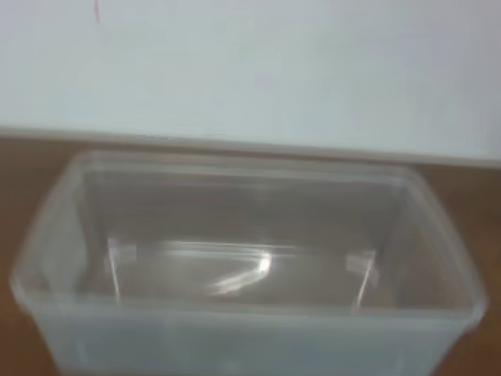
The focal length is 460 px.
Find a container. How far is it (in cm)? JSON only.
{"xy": [216, 268], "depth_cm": 46.1}
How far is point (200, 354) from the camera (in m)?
0.329
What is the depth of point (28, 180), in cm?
56.7
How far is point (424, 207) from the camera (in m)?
0.387
